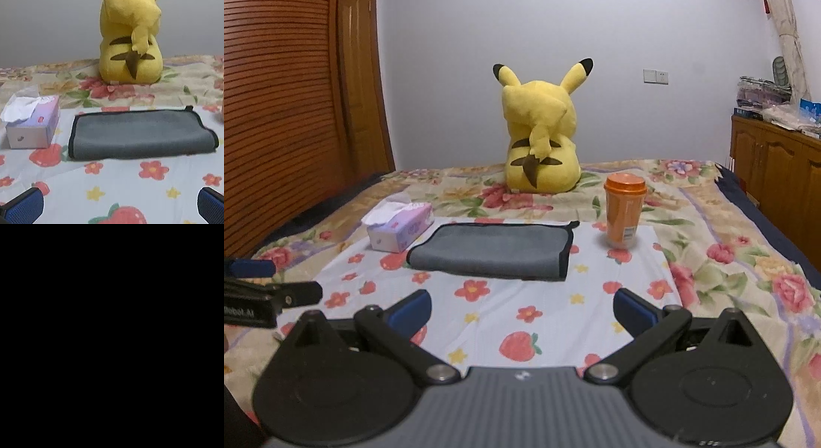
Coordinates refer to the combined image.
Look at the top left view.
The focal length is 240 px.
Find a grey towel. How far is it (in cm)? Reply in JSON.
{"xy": [142, 134], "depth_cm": 50.0}
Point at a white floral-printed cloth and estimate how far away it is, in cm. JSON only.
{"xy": [130, 188], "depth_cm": 37.9}
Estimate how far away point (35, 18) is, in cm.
155.3
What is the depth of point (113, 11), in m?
0.704
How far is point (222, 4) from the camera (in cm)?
159.6
